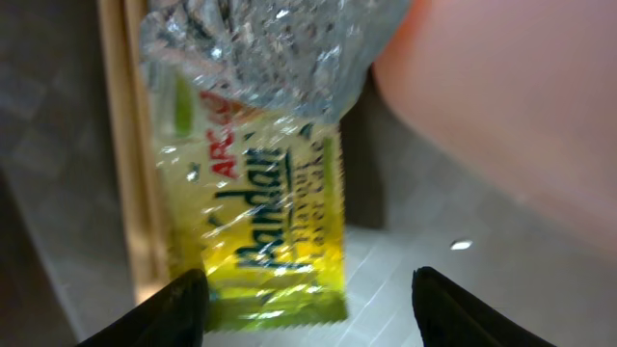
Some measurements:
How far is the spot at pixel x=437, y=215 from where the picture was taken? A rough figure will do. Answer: 113 mm
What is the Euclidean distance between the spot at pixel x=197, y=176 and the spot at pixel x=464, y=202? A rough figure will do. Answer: 92 mm
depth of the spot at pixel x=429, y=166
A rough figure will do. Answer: 108 mm
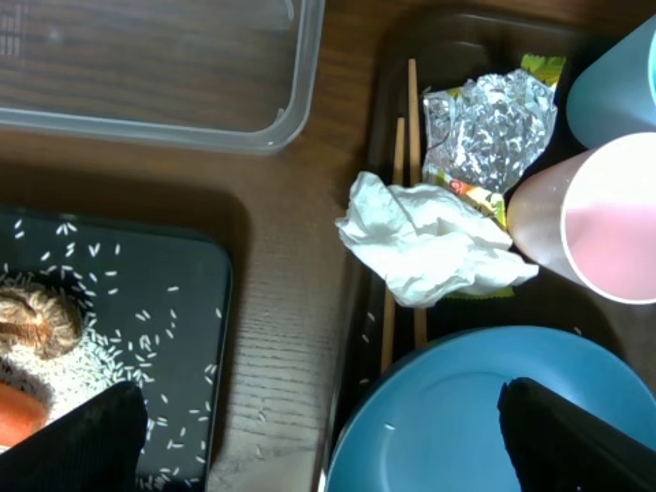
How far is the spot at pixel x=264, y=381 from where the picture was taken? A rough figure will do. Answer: 285 mm
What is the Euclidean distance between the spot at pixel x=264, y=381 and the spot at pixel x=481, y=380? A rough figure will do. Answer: 139 mm
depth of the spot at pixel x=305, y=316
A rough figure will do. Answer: 283 mm
